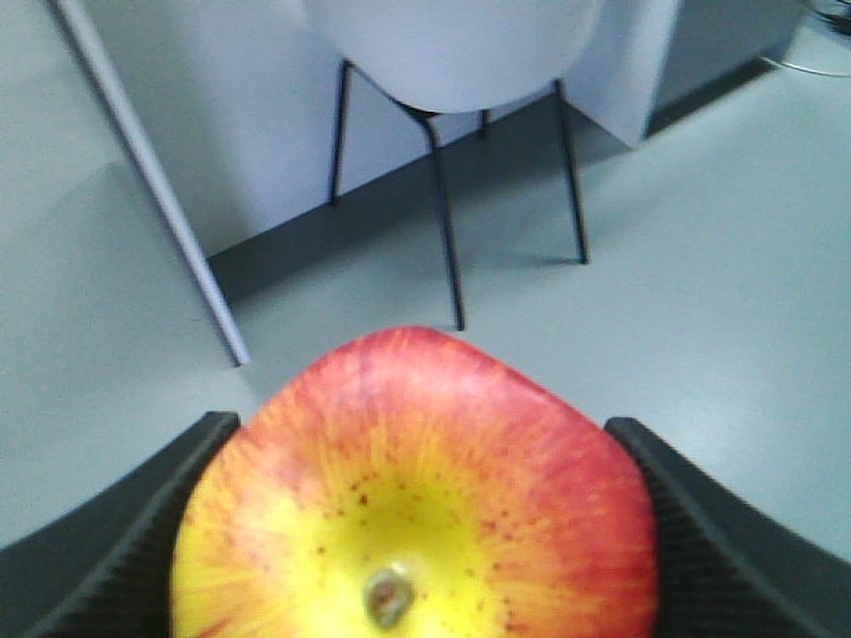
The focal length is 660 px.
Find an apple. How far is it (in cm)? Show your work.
Position in the image: (414, 493)
Edge pixels: (200, 482), (642, 482)
Apparent size = 642 - 200 = 442 px
Physical size ≈ 6.4 cm
Distance = focal length · physical size / apparent size = 660 · 6.4 / 442 = 9.6 cm
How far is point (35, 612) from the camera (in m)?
0.07
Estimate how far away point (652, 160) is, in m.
1.75
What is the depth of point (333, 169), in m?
1.58
